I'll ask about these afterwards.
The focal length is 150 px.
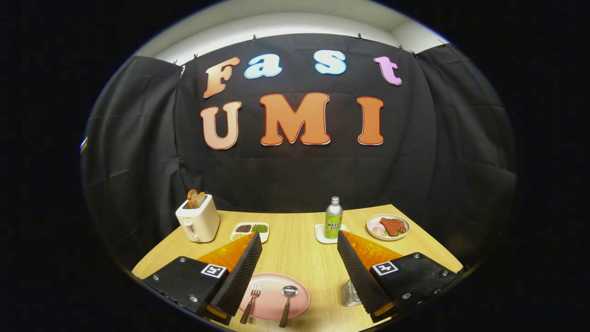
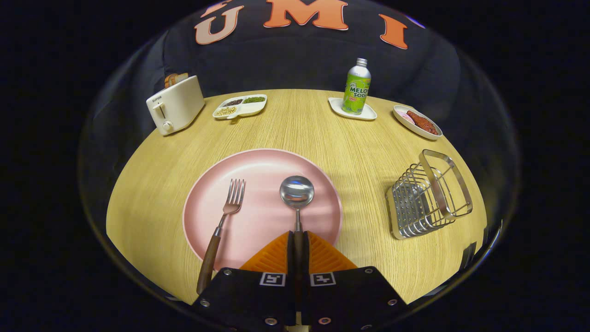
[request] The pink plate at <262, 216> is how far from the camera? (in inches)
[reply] Around 7.0 inches.
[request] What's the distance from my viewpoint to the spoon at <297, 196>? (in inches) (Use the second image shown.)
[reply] The depth is 7.0 inches.
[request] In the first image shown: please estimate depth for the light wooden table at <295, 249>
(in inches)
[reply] I'd say 18.5 inches.
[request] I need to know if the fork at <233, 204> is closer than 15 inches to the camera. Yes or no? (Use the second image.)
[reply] Yes.
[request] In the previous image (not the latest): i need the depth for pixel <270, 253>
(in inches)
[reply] That's 17.5 inches.
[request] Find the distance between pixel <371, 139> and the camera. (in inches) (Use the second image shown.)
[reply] I'd estimate 11.9 inches.
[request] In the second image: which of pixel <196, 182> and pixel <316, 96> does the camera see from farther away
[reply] Pixel <316, 96> is farther.
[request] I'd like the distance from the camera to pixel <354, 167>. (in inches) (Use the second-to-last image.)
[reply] Its depth is about 30.3 inches.
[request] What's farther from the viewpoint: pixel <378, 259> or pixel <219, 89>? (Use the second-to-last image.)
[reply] That's pixel <219, 89>.
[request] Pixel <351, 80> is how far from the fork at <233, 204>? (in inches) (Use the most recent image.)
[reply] 15.3 inches or so.
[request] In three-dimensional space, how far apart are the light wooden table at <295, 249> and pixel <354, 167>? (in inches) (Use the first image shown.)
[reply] ~21.8 inches
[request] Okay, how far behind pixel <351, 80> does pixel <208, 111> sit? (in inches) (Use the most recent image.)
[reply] Pixel <208, 111> is 5.0 inches farther back.
